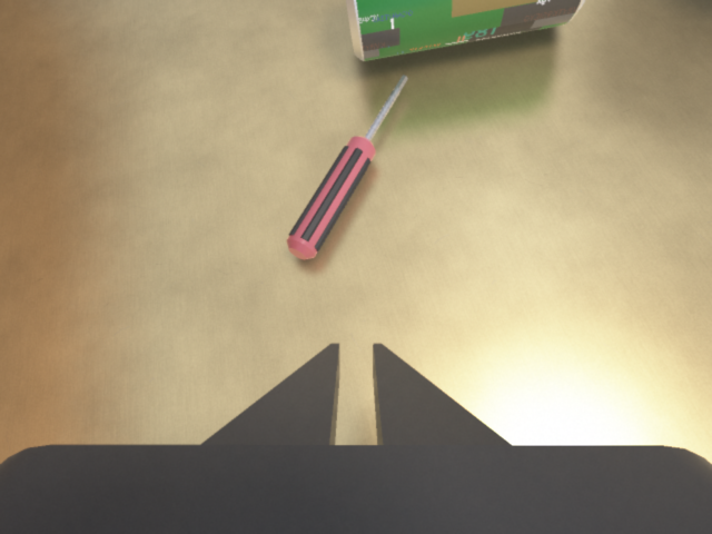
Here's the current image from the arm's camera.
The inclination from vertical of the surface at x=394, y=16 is 11 deg.
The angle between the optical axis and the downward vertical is 28 deg.
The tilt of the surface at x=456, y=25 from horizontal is 81 deg.
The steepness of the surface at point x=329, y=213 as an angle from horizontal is 53 deg.
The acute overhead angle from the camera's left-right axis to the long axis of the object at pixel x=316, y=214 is 63 deg.
